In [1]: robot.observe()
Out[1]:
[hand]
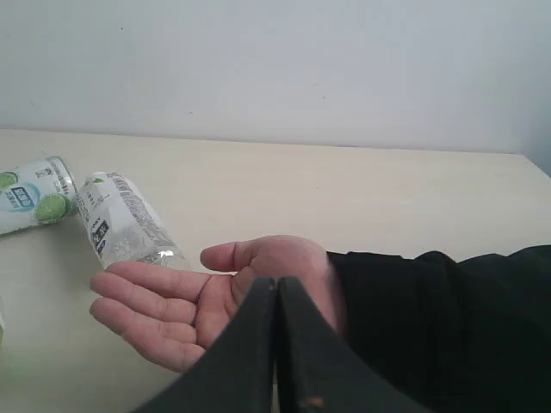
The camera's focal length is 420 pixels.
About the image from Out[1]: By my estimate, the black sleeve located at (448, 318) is 22.3 cm from the camera.
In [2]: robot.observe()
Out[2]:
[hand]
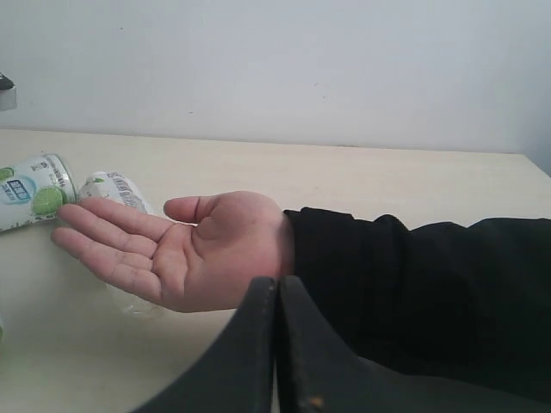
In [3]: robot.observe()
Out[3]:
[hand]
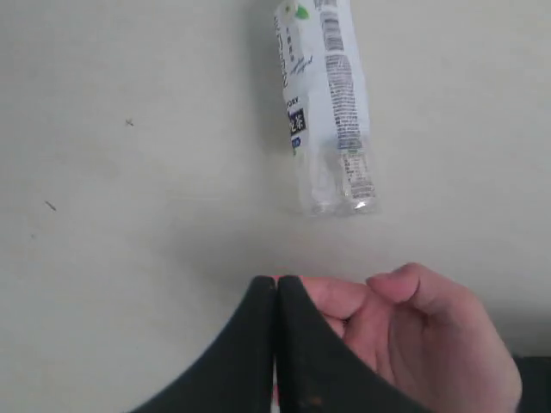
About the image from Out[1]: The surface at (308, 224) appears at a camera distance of 51.1 cm.
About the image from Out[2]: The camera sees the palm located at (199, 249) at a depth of 27.1 cm.
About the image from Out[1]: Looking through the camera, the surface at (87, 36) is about 62.0 cm away.
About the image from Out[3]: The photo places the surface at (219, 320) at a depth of 37.6 cm.
